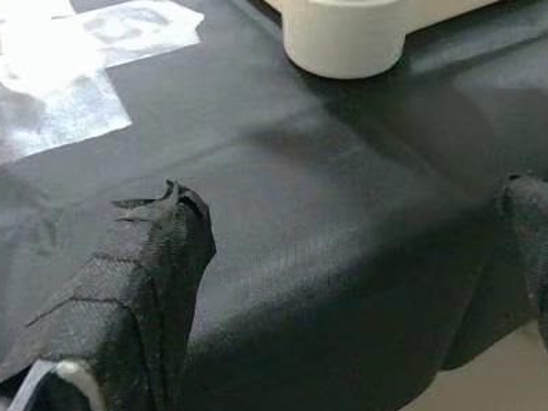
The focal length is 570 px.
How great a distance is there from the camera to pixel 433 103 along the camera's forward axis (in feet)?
0.695

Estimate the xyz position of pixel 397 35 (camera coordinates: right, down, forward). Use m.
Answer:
(0.050, -0.069, 0.219)

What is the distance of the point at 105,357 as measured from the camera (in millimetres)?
66

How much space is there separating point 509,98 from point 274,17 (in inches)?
4.69

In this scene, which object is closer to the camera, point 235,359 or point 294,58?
point 235,359

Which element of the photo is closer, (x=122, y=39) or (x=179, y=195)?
(x=179, y=195)

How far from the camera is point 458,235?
173 mm

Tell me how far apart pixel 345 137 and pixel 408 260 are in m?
0.054

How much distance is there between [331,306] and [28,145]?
12.2cm

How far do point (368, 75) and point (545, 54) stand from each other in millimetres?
83

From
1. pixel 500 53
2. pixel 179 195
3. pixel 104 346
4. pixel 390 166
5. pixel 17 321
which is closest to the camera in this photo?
pixel 104 346

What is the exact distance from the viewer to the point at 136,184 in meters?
0.187

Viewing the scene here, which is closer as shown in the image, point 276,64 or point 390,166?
point 390,166

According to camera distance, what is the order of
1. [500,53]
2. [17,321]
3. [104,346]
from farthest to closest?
[500,53], [17,321], [104,346]

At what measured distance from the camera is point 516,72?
224 mm

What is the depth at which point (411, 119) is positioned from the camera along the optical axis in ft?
0.675

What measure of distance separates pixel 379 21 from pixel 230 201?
93 mm

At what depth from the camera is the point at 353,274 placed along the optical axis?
161 mm

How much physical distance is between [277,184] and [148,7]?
0.146m

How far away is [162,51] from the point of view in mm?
247

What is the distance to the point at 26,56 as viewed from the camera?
24.9 centimetres

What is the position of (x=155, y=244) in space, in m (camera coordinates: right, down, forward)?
(-0.017, 0.005, 0.083)

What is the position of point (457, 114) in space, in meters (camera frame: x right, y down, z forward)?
(0.070, -0.034, 0.206)
